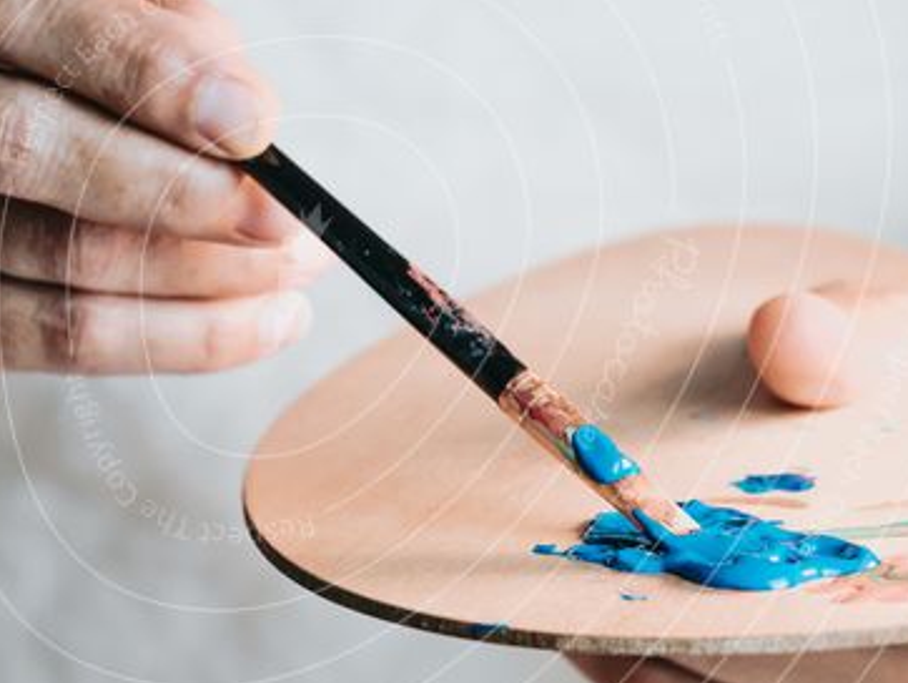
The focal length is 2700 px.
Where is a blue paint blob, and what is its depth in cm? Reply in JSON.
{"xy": [718, 551], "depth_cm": 47.7}
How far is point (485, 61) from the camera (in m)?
0.660
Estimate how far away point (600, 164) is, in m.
0.664
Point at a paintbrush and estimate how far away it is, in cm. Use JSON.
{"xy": [437, 317], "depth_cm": 52.4}
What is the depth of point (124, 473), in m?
0.650
